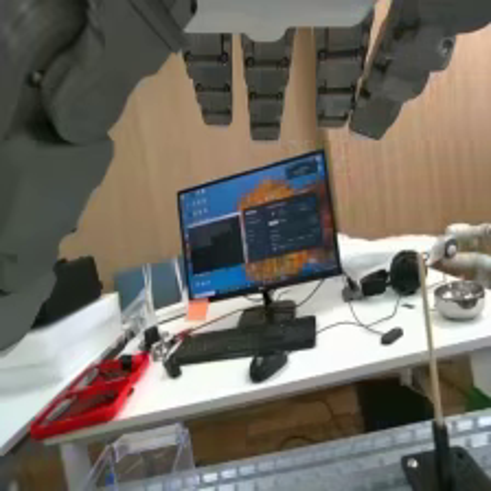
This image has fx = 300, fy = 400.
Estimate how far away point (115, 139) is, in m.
2.804
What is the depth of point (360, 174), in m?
2.446
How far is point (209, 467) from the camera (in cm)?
39.4
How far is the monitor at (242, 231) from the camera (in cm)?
104.3
